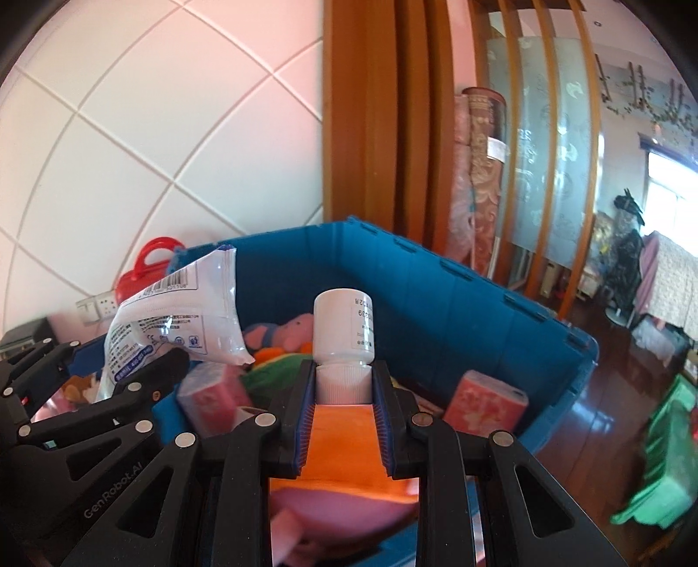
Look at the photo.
Tell me how far into the scene pixel (157, 179) sits, measured from the camera. Use inches. Answer: 18.9 in
Report the depth value at pixel (347, 171). Use inches. Answer: 29.8 in
Pixel (328, 233) to pixel (342, 231), how far (inches)? Answer: 1.4 in
